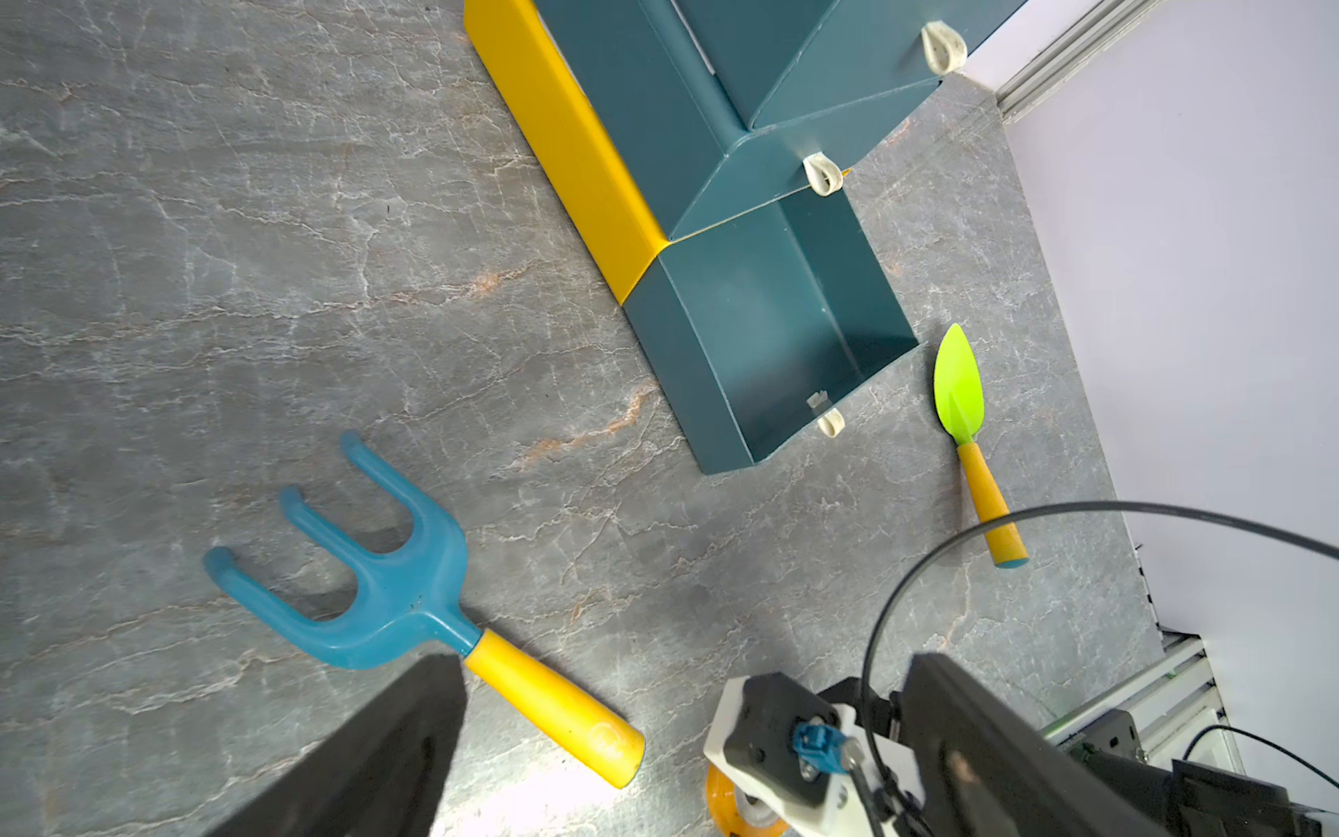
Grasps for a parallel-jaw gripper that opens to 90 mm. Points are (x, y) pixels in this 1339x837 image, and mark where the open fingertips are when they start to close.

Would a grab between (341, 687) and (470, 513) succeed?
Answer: Yes

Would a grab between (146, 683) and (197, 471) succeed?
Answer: No

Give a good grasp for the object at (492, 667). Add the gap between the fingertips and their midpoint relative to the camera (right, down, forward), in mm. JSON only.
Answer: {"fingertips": [[430, 674], [491, 598]], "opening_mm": 40, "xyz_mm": [-105, 103, 232]}

